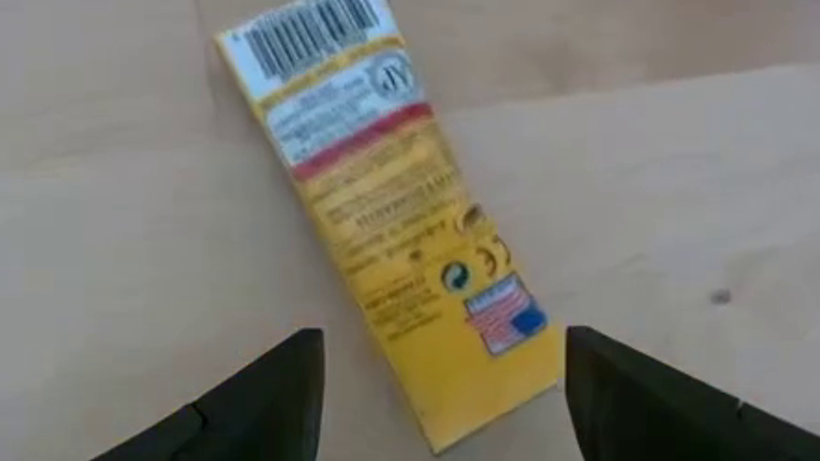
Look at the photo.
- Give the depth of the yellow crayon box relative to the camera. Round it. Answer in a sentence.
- I'd estimate 13 cm.
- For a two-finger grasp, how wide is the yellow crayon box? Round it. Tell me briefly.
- About 3 cm across.
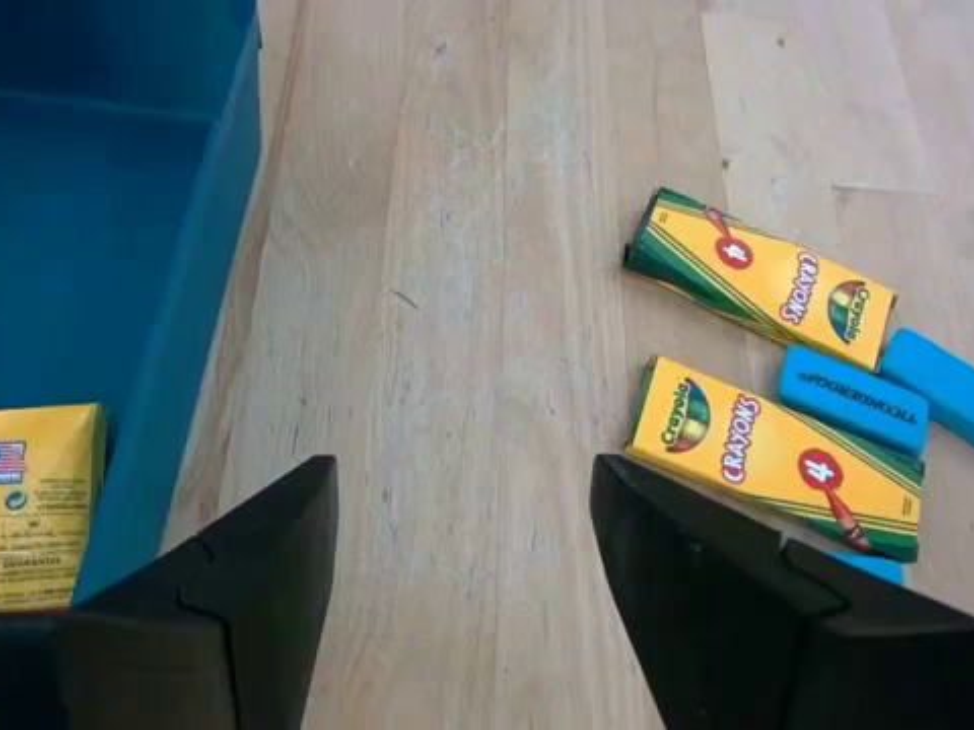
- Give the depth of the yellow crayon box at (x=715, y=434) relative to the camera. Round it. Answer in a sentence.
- I'd estimate 22 cm.
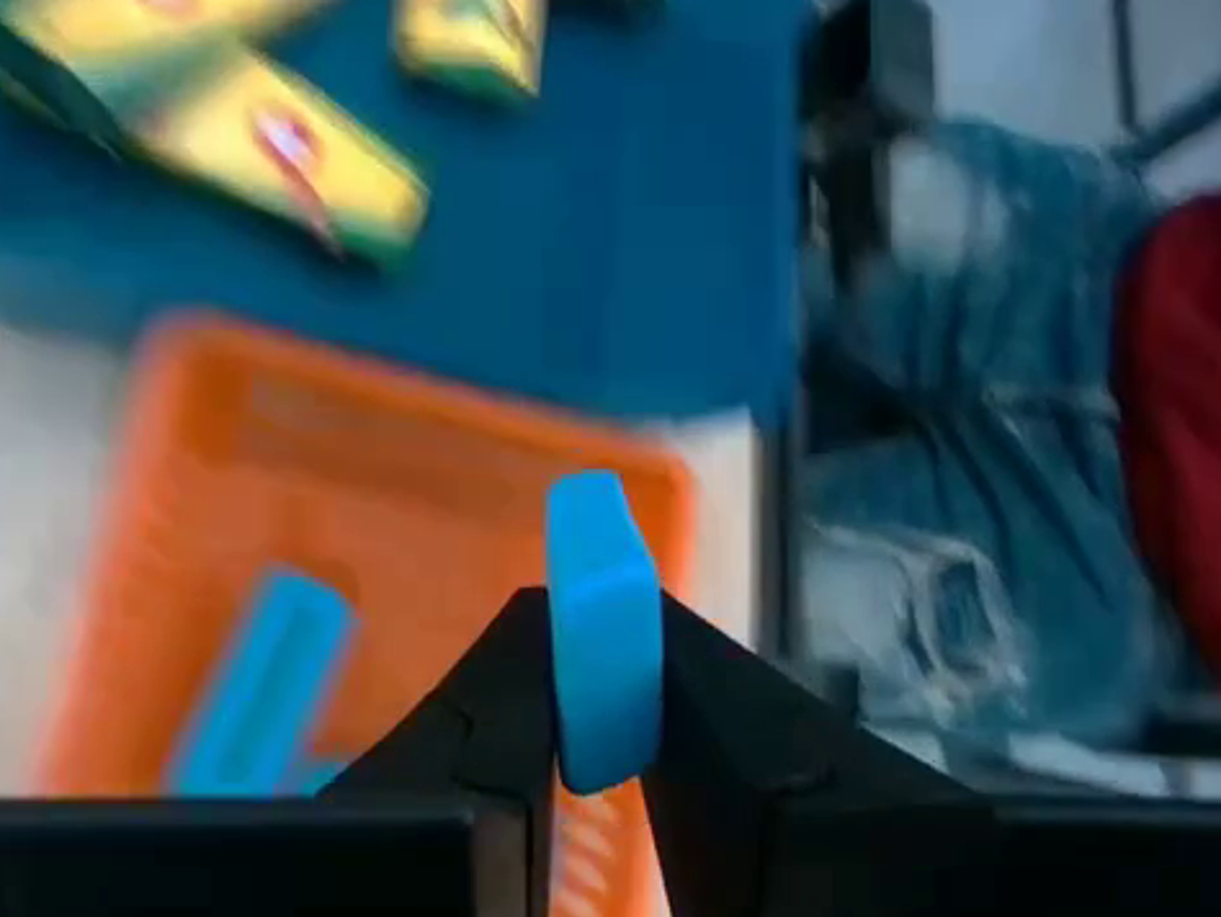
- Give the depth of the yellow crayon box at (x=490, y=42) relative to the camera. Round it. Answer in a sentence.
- I'd estimate 23 cm.
